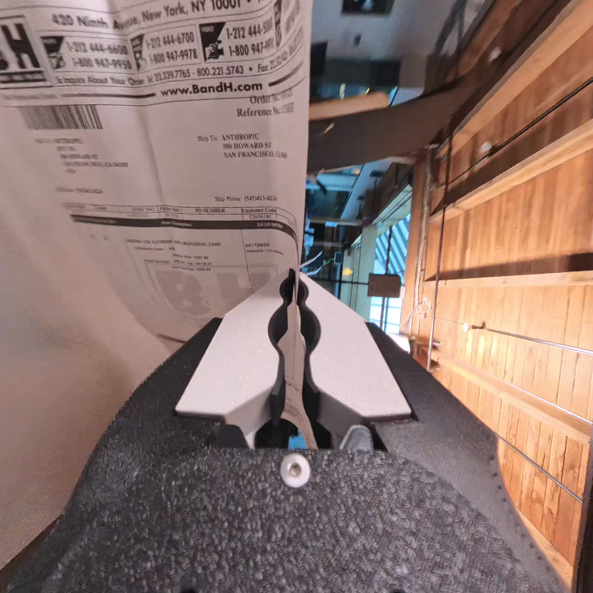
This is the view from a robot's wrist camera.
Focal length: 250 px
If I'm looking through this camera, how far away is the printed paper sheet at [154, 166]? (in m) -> 0.132 m
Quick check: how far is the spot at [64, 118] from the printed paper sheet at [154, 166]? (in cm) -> 4.7 cm
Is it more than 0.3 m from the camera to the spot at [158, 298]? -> Nope
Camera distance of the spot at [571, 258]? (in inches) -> 89.4 in
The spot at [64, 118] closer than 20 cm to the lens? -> Yep
